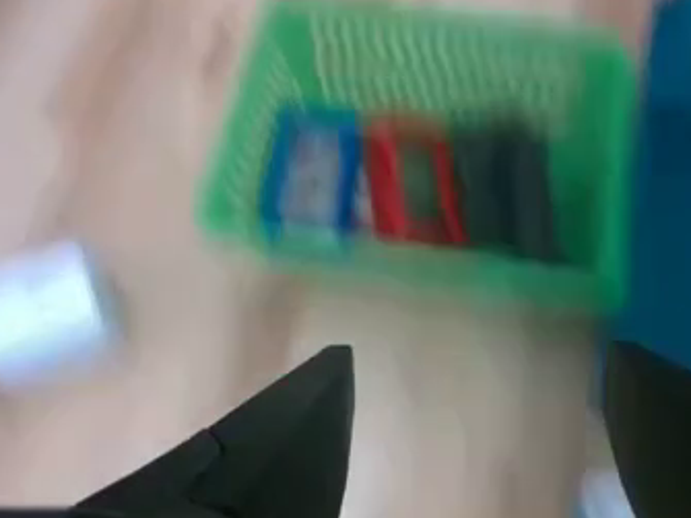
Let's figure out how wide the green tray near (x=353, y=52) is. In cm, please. 15.7 centimetres
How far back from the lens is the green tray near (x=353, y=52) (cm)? 29.4 centimetres
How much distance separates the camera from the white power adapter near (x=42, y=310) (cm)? 26.1 centimetres
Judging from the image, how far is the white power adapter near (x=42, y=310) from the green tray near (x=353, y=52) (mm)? 166 millimetres
